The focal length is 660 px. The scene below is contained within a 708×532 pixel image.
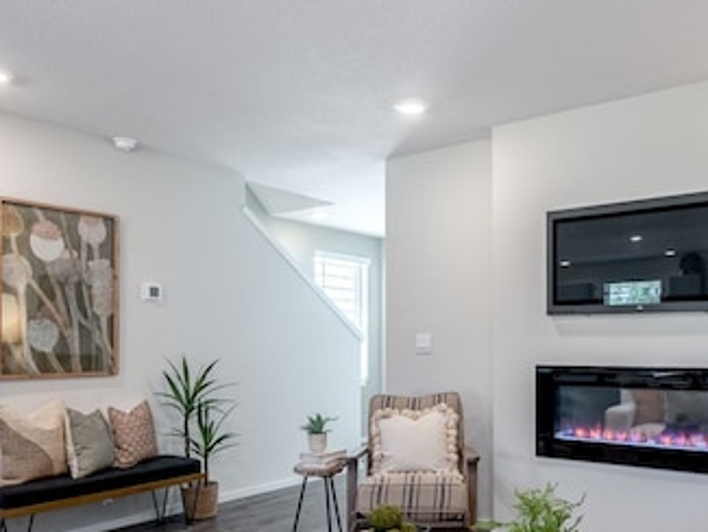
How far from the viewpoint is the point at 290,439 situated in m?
5.52

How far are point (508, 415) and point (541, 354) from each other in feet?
1.36

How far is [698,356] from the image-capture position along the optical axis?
3.11 meters

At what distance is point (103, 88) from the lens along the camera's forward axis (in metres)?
3.68

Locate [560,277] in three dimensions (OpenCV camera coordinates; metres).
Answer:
(1.17, 0.07, 3.63)

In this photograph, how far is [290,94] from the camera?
3679 mm

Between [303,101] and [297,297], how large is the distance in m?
2.24

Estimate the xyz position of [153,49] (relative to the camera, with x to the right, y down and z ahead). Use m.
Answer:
(-0.87, -0.94, 3.20)

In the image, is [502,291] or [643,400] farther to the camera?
[502,291]

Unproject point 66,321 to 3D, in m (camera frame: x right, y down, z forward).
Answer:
(-1.73, 0.37, 4.21)

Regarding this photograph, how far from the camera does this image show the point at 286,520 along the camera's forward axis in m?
4.31

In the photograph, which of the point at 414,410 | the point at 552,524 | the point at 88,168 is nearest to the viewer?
the point at 552,524

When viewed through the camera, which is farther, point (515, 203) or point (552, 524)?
point (515, 203)

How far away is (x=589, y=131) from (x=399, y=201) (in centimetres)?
143

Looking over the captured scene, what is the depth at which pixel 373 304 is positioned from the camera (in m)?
7.93

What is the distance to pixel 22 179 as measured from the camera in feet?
13.6

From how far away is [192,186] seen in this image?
16.5 feet

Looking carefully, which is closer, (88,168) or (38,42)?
(38,42)

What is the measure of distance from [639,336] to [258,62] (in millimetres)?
2321

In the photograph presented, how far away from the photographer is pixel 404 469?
3.43m

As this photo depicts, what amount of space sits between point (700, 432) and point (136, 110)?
3486 mm

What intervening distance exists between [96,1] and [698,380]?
309 cm

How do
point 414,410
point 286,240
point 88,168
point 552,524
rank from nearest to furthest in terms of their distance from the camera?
1. point 552,524
2. point 414,410
3. point 88,168
4. point 286,240
